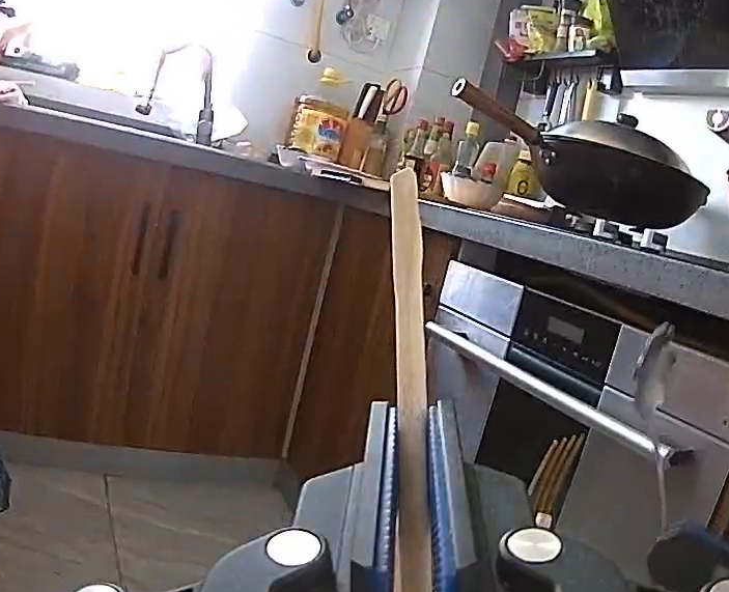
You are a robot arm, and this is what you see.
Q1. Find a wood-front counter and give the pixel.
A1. [105, 255]

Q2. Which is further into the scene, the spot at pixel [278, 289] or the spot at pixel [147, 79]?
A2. the spot at pixel [147, 79]

